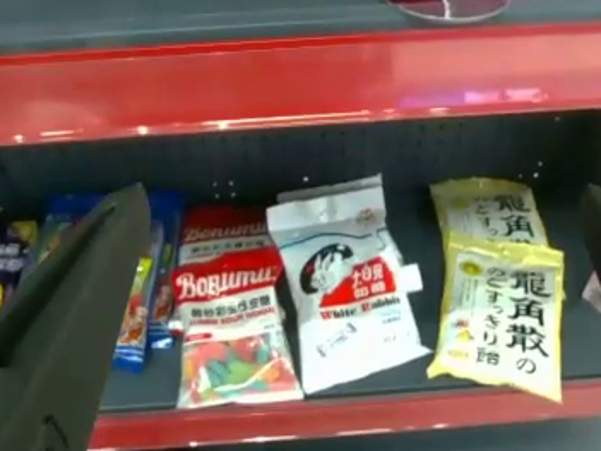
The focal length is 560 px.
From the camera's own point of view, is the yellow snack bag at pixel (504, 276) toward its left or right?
right
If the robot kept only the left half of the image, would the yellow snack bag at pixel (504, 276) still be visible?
no
